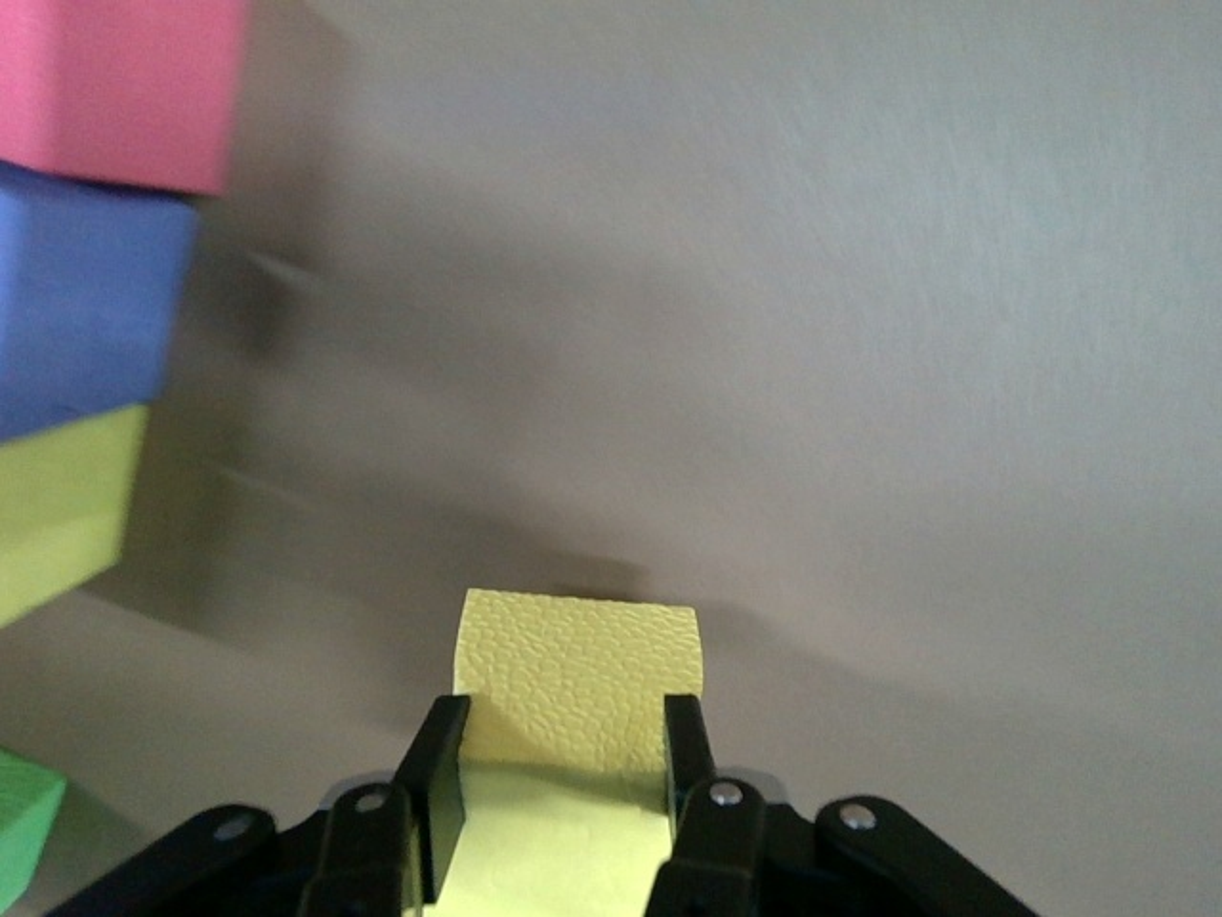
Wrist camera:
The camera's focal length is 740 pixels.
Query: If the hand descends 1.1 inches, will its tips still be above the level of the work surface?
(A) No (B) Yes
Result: (B)
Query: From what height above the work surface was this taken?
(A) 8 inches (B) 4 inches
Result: (A)
